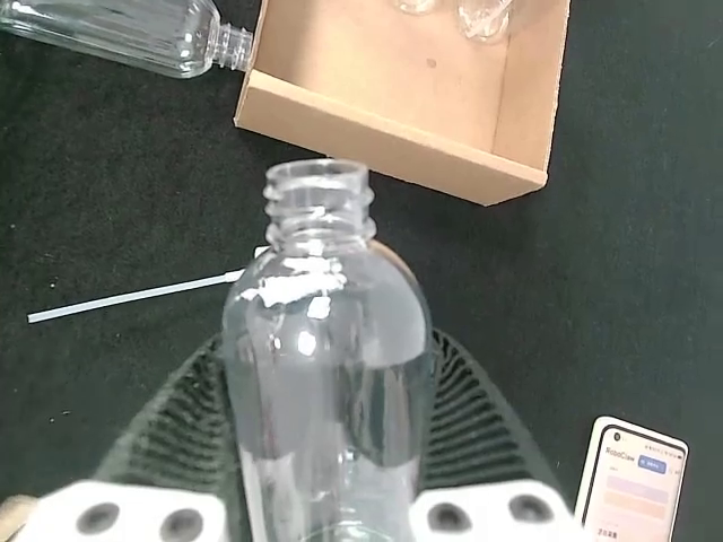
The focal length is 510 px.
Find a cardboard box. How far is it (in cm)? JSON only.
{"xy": [384, 142], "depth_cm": 23.4}
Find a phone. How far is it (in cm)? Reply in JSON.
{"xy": [632, 480], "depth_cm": 31.3}
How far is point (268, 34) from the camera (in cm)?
25.9
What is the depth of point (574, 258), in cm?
31.3
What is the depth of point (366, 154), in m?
0.253
